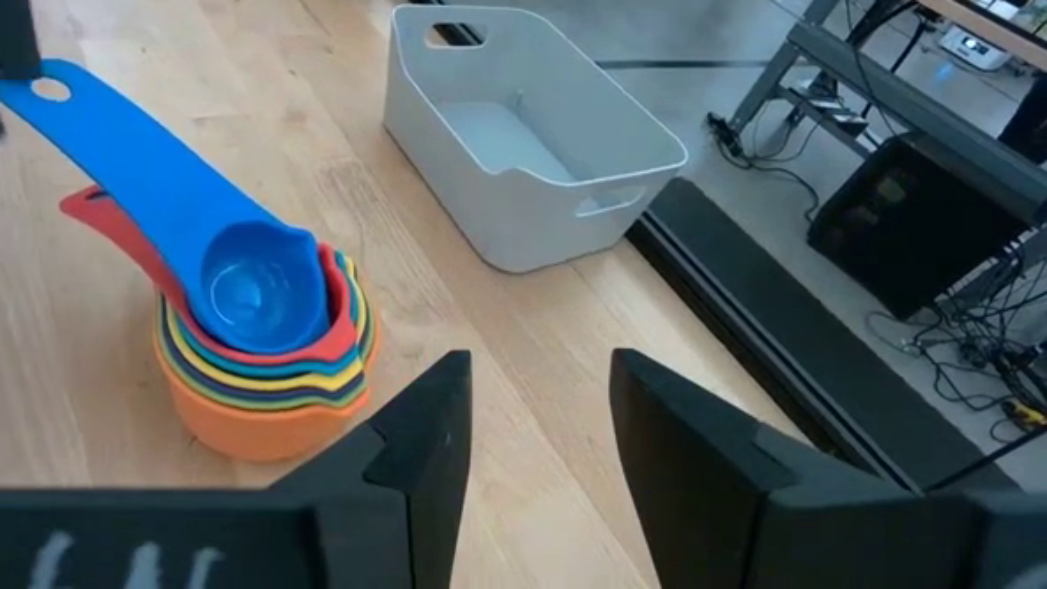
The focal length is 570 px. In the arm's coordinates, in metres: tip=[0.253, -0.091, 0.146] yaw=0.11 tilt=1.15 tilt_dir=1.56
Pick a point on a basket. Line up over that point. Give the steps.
Basket: pixel (545, 158)
Going straight down, the gripper lands: below the picture
Offset right in the picture ~ 0.083 m
Offset up in the picture ~ 0.323 m
Picture right, in the arm's axes = (cos(yaw), sin(yaw)) = (cos(0.11), sin(0.11)) = (0.994, 0.110)
Picture up, in the arm's axes = (-sin(yaw), cos(yaw)) = (-0.110, 0.994)
Move = offset right * picture right + offset up * picture up = 0.083 * (0.994, 0.110) + 0.323 * (-0.110, 0.994) = (0.047, 0.330) m
Target = tip + move = (0.253, -0.091) + (0.047, 0.330) = (0.300, 0.239) m
Distance to move = sqrt(0.047**2 + 0.330**2) = 0.333 m
Lined up before the move (within 0.02 m)? 0.333 >= 0.02, so no
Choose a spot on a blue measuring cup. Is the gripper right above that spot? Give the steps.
Blue measuring cup: pixel (243, 260)
Going straight down, the gripper lands: below the picture
Offset right in the picture ~ -0.081 m
Offset up in the picture ~ 0.091 m
Picture right, in the arm's axes = (cos(yaw), sin(yaw)) = (cos(0.11), sin(0.11)) = (0.994, 0.110)
Picture up, in the arm's axes = (-sin(yaw), cos(yaw)) = (-0.110, 0.994)
Move = offset right * picture right + offset up * picture up = -0.081 * (0.994, 0.110) + 0.091 * (-0.110, 0.994) = (-0.091, 0.082) m
Target = tip + move = (0.253, -0.091) + (-0.091, 0.082) = (0.162, -0.009) m
Distance to move = sqrt((-0.091)**2 + 0.082**2) = 0.122 m
Lined up (within 0.02 m)? 0.122 >= 0.02, so no
